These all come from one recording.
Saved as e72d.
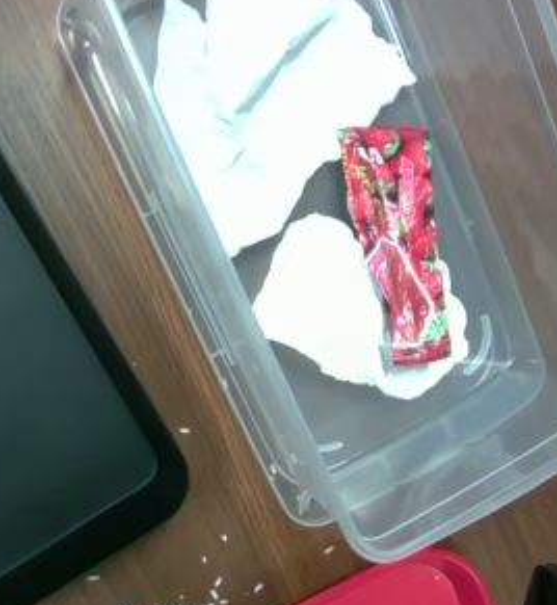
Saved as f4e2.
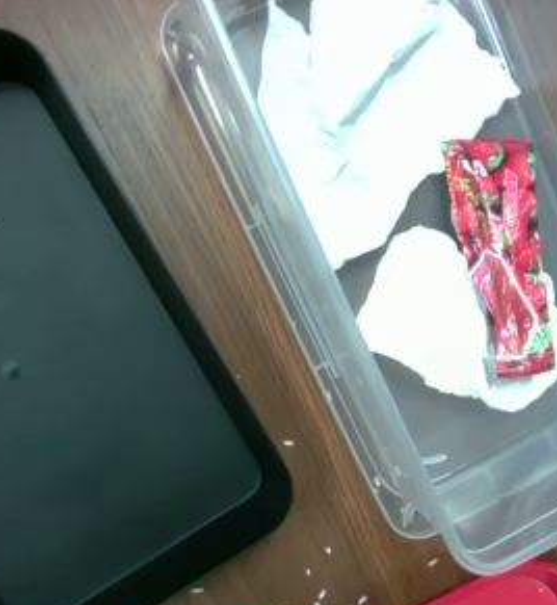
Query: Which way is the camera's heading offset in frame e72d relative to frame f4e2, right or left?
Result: right
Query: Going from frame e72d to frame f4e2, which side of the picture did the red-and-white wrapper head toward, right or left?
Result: right
